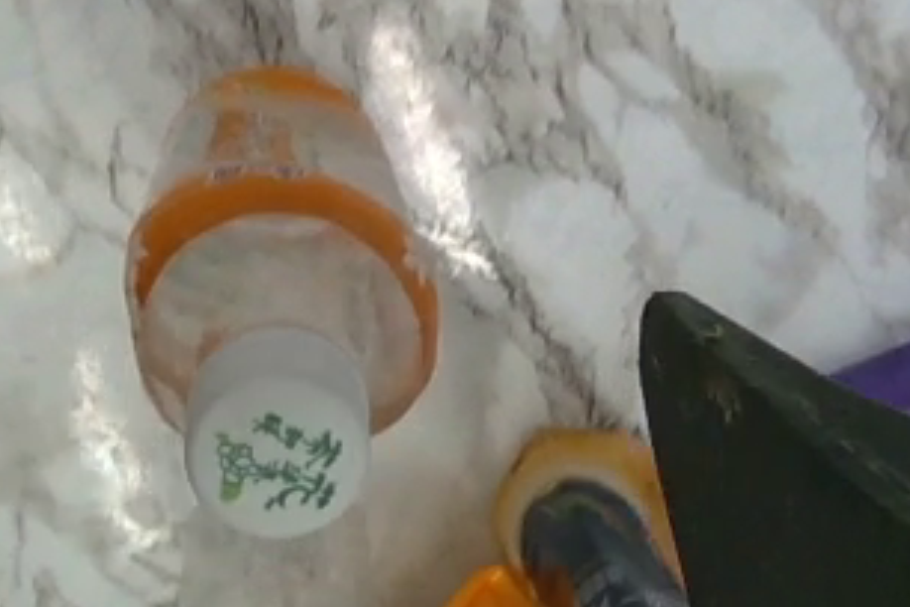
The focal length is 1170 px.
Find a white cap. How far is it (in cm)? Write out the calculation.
Pixel: (278, 400)
Edges: (276, 328), (276, 537)
Apparent size = 537 - 328 = 209 px
Real size ≈ 3.3 cm
Distance from the camera = focal length × real size / apparent size = 1170 × 3.3 / 209 = 18.5 cm
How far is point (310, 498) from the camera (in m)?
0.182
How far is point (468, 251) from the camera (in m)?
0.410
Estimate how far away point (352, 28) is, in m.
0.390
